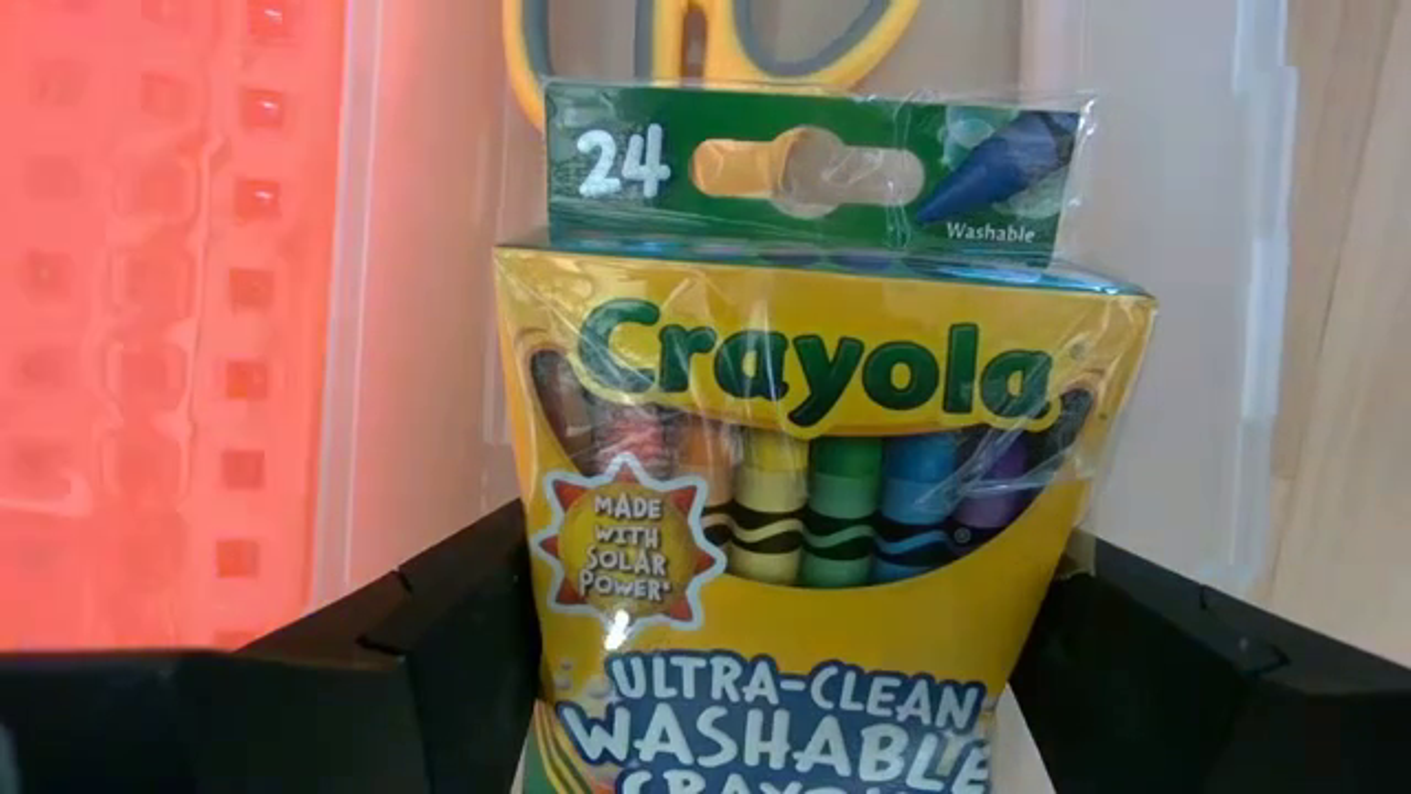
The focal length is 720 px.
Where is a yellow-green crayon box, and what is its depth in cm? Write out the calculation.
Position in the image: (816, 395)
Opposite edges: (514, 440), (1105, 440)
Size in the image = 1105 - 514 = 591 px
Actual size: about 6.1 cm
Depth = focal length * actual size / size in the image = 720 * 6.1 / 591 = 7.4 cm
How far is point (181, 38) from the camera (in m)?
0.128
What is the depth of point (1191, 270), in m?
0.133
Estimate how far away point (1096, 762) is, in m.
0.074
